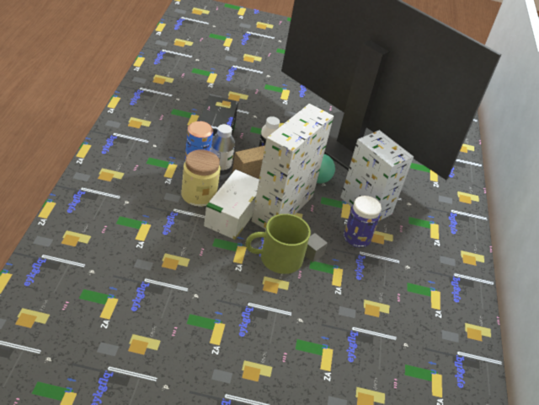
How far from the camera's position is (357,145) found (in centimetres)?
143.0

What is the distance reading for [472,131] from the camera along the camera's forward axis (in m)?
1.81

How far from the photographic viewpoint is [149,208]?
4.651 ft

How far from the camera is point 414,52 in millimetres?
1438

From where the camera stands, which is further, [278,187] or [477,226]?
[477,226]

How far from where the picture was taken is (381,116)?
1573 millimetres

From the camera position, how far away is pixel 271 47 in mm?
1971

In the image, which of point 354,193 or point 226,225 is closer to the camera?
point 226,225

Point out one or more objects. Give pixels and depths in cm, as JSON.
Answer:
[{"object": "box", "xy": [232, 205], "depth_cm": 137.4}]

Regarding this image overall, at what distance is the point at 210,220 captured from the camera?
138.6cm

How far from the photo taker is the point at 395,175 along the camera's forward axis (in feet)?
4.62

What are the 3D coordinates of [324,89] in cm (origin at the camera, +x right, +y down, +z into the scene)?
(13.4, -27.6, 166.4)

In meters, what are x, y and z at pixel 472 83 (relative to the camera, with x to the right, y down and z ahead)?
(0.408, -0.237, 1.371)

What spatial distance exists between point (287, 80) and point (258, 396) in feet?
3.19

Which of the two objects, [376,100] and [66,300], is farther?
[376,100]

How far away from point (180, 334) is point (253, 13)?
122.3 centimetres

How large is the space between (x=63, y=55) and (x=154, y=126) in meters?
2.00

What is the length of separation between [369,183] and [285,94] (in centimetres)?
46.6
